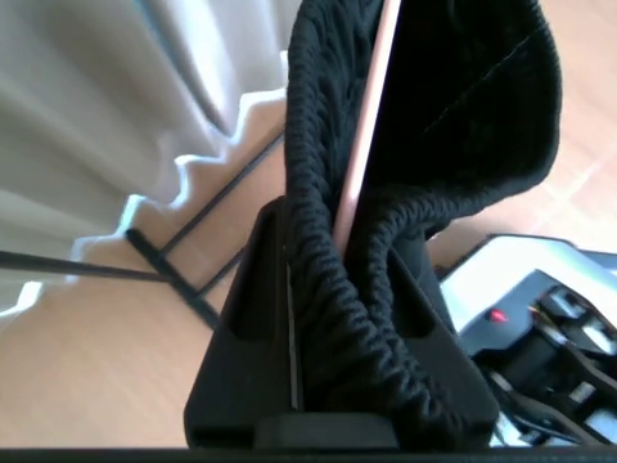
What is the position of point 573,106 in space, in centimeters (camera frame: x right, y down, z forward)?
(73.8, -35.0, 119.8)

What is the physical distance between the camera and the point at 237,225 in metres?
1.184

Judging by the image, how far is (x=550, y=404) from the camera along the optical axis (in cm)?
84.0

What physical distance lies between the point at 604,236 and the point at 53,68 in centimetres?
131.3

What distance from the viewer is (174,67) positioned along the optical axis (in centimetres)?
77.6

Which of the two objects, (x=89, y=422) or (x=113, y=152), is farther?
(x=89, y=422)

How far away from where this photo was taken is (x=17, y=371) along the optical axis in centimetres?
114.8

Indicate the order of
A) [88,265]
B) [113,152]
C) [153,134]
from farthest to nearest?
[153,134] → [113,152] → [88,265]

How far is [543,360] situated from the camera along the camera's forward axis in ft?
2.959

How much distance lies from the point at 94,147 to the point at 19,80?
0.699 feet

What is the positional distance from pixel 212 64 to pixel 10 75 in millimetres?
429

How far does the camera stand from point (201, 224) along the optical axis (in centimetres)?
119.0

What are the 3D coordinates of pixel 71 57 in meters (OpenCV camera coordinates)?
(-0.382, -0.281, 0.647)

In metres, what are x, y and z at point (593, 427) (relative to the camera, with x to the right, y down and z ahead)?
(0.516, 0.356, 0.780)

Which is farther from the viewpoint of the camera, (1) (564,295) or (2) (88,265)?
(1) (564,295)

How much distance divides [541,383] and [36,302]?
132.1 centimetres

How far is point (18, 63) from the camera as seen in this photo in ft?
1.812

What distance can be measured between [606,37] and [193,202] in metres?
1.268

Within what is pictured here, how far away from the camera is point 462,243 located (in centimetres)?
114.9

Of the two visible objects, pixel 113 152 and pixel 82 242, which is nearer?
pixel 113 152

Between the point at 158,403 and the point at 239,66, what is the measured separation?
0.926 meters

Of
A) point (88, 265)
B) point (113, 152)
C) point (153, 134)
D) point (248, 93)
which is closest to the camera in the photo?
point (88, 265)

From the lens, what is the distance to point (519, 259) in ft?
2.969
